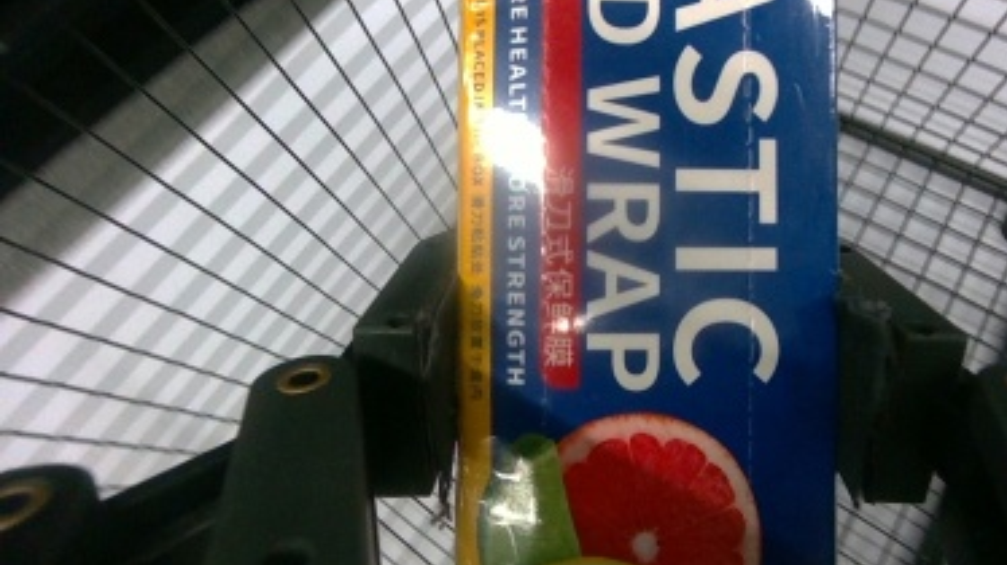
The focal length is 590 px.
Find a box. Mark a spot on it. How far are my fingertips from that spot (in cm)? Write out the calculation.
Where the fingertips would meet: at (616, 281), depth: about 11.2 cm
Box: at (585, 469), depth: about 7.6 cm
Ahead = object depth - fingertip depth = 7.6 - 11.2 = -3.6 cm
Right of the fingertips: about -0.7 cm
Down from the fingertips: about 2.2 cm
Total distance = sqrt(ahead^2 + right^2 + down^2) = sqrt((-3.6)^2 + (-0.7)^2 + 2.2^2) = 4.3 cm
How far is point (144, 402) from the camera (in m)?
0.235
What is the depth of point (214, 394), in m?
0.236
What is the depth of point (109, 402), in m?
0.237
